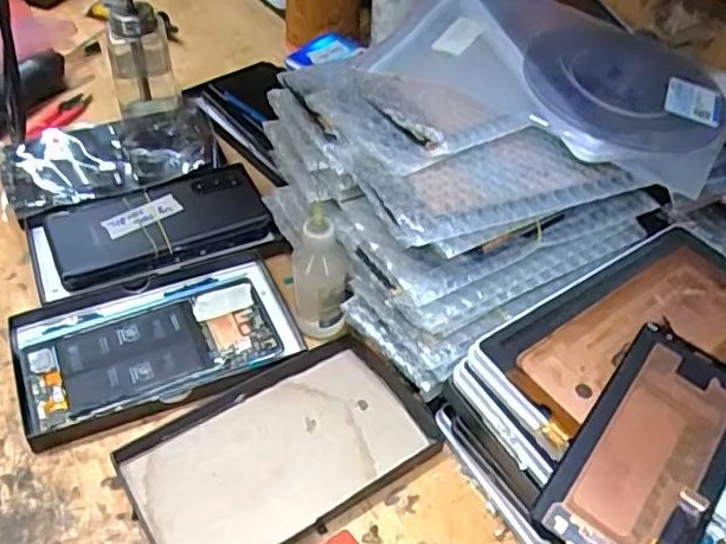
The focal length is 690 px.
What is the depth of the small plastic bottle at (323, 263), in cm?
45.3
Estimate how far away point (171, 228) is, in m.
0.533
